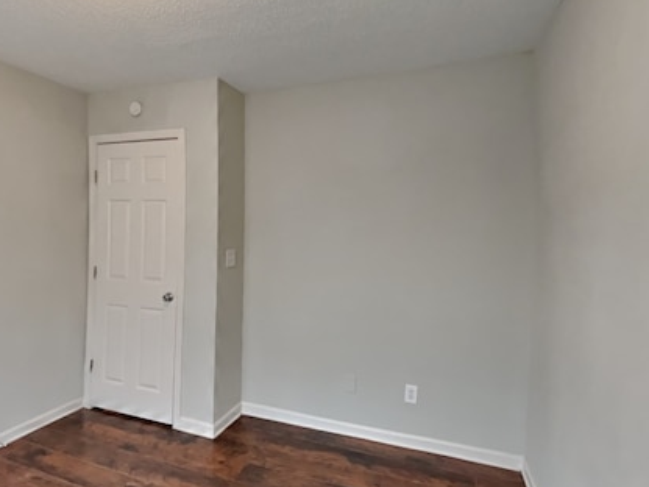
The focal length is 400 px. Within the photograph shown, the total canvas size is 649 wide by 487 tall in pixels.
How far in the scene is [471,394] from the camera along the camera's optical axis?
259 cm

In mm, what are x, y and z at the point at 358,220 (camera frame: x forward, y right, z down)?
(2743, 199, -155)

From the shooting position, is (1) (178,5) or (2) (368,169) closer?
(1) (178,5)

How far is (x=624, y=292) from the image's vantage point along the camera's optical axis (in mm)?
1295

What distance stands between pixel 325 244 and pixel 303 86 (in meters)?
1.11

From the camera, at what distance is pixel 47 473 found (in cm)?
213

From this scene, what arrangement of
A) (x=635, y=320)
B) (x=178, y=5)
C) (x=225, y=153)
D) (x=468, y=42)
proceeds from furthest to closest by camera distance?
(x=225, y=153) > (x=468, y=42) > (x=178, y=5) > (x=635, y=320)

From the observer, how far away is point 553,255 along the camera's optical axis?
2069mm

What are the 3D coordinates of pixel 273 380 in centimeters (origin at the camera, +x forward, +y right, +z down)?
(295, -39, 99)

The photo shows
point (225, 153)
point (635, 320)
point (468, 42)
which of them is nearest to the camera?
point (635, 320)

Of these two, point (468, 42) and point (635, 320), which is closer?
point (635, 320)

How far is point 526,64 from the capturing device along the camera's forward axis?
2.44 metres

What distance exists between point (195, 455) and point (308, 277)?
1326mm

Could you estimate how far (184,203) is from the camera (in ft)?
8.81

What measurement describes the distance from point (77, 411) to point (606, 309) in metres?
3.30

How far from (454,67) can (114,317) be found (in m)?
2.89

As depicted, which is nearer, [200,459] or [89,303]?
[200,459]

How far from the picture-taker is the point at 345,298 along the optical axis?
110 inches

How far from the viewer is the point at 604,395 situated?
1.42 m

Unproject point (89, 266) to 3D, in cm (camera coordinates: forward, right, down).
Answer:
(293, -183, 17)

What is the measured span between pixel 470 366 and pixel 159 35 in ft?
8.44

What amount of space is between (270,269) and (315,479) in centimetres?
134

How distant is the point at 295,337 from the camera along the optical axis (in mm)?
2895
